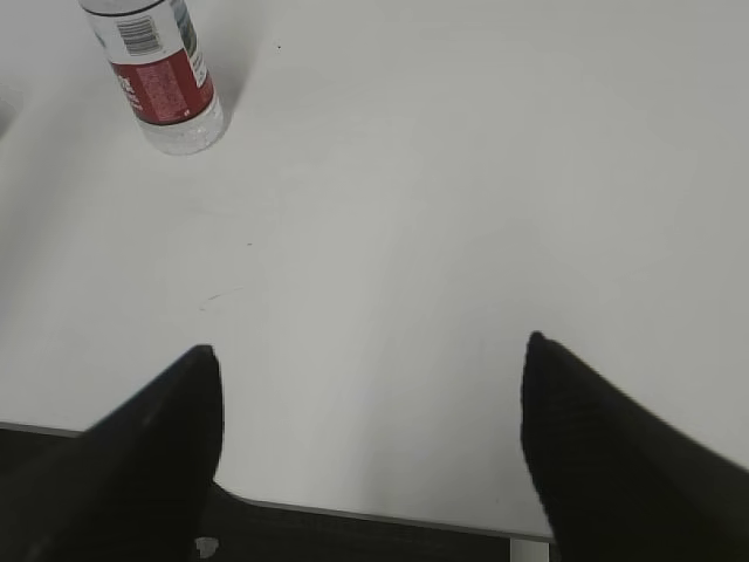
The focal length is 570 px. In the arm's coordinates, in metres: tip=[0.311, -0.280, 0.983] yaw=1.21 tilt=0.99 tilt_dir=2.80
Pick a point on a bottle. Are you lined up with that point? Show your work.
Bottle: pixel (159, 74)
Where the gripper would land if lowered straight down: (377, 530)
Gap right in the image: about -0.141 m
Gap up in the image: about 0.272 m
Image right, in the arm's axes = (cos(yaw), sin(yaw)) = (cos(1.21), sin(1.21)) = (0.353, 0.936)
Image up, in the arm's axes = (-sin(yaw), cos(yaw)) = (-0.936, 0.353)
Move = gap right * image right + gap up * image up = -0.141 * (0.353, 0.936) + 0.272 * (-0.936, 0.353) = (-0.304, -0.036) m
Goal = tip + move = (0.311, -0.280) + (-0.304, -0.036) = (0.007, -0.316) m
Length of the move = sqrt((-0.304)^2 + (-0.036)^2) = 0.306 m
Lined up (within 0.02 m)? 0.306 >= 0.02, so no
